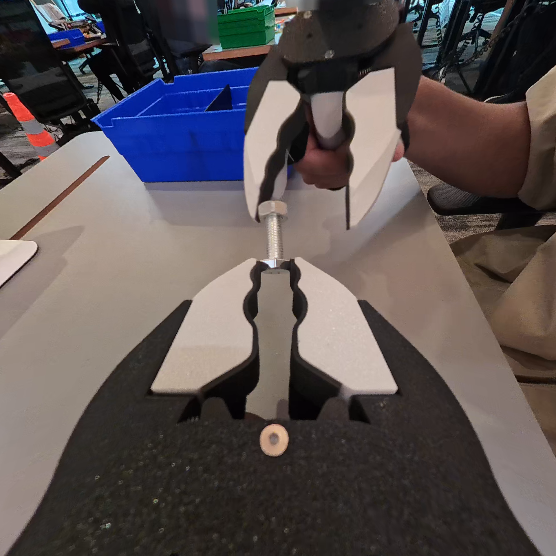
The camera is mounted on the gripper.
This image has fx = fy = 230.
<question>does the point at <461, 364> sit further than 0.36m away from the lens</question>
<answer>No.</answer>
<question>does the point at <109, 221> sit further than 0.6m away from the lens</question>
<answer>No.</answer>
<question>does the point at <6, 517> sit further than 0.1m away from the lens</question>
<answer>Yes.</answer>
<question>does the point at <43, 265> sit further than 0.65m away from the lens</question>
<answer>No.</answer>
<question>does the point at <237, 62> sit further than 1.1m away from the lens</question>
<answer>Yes.</answer>
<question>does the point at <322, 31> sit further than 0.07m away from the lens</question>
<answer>Yes.</answer>
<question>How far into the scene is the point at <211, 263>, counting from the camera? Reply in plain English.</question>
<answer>0.276m from the camera.</answer>
